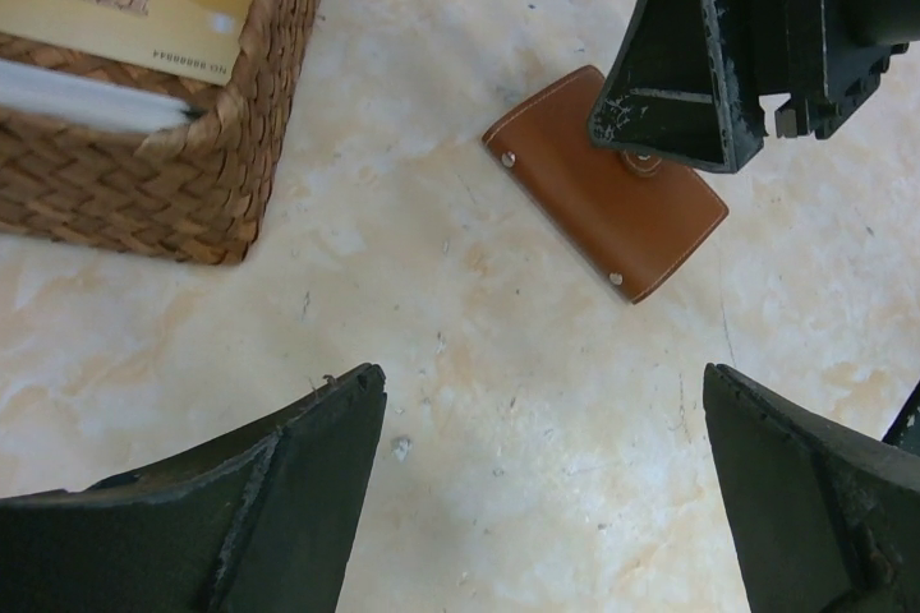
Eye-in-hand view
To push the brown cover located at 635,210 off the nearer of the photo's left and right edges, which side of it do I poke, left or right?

left

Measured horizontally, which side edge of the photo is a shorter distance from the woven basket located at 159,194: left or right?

left

